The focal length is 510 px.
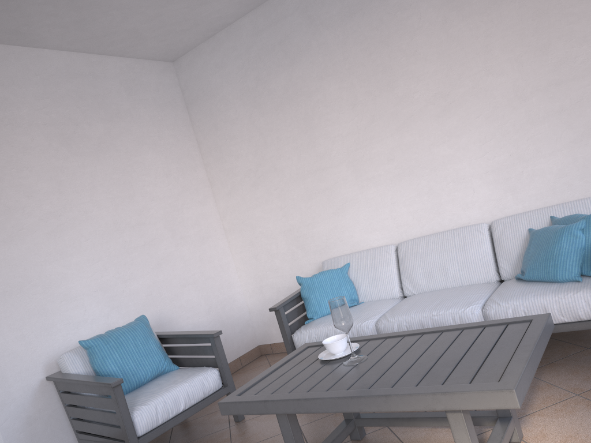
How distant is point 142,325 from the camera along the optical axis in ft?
11.2

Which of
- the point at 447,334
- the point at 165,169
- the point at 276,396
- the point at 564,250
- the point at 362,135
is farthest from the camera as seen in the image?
the point at 165,169

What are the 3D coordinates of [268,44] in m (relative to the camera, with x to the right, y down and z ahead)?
(-0.23, -1.46, 4.21)

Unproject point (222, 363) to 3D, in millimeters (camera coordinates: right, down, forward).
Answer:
(-468, 908, 3279)

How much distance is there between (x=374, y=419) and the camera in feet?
8.07

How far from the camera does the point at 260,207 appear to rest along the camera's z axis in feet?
14.9

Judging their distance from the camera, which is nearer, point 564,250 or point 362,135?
point 564,250

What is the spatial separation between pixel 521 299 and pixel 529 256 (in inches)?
13.5

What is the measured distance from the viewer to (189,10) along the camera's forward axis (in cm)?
390

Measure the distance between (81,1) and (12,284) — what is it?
6.14 ft

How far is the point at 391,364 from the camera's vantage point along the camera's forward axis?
6.73 feet

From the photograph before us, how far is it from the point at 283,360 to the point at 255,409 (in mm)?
506

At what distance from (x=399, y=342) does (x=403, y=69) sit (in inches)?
83.0

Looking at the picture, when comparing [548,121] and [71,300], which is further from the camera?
[71,300]

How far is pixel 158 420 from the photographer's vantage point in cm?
288

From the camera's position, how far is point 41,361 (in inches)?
129

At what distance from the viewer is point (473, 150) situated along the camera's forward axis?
3450 mm

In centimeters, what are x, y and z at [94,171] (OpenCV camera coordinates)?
(-153, -38, 390)

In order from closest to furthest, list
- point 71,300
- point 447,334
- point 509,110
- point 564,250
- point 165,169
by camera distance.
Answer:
point 447,334 < point 564,250 < point 509,110 < point 71,300 < point 165,169

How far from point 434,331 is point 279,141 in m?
2.45

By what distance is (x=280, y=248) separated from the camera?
14.8 feet

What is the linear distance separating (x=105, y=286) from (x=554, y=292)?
9.63 ft

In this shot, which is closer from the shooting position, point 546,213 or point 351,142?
point 546,213
